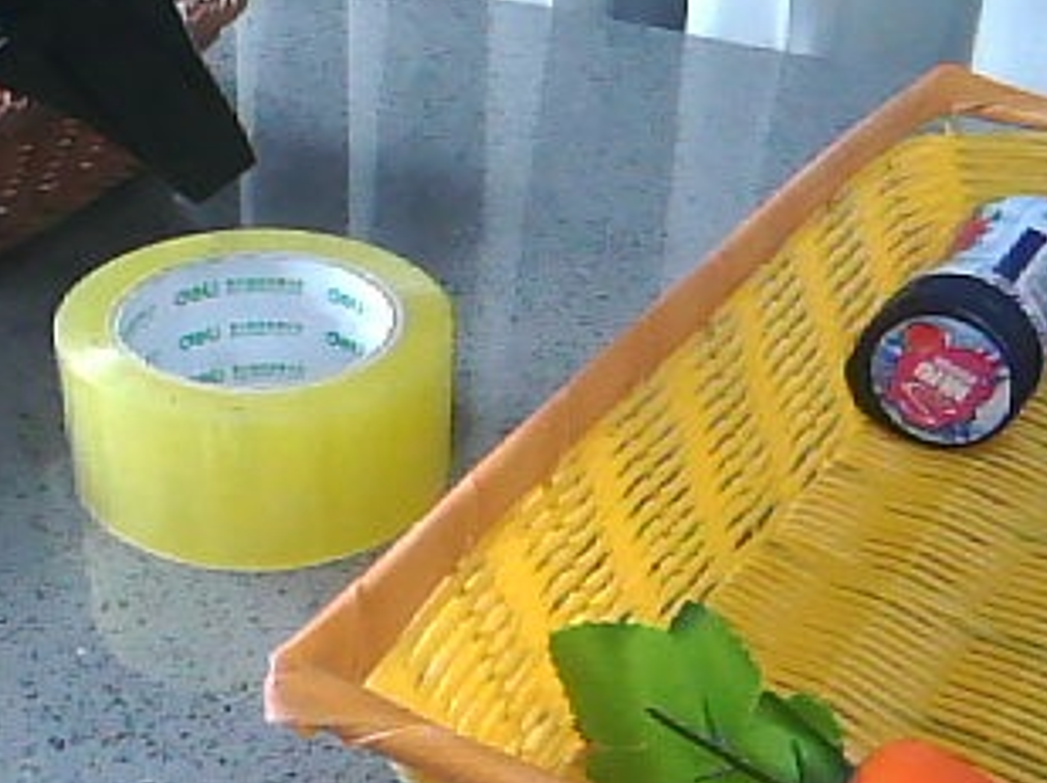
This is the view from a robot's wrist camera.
[request] From the camera's view, which side of the green leaf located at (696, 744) should you push, left or right, to slide it toward the tape?
[reply] right
[request] If the photo were rotated 180 degrees, would the green leaf be to the right or left of the tape?
[reply] left
[request] After turning the picture upside down, would the green leaf end up nearer the bottom edge than the tape?
[reply] no
[request] Zoomed in at the bottom of this image and scrolling up, which of the tape or the green leaf comes into view first?
[reply] the green leaf
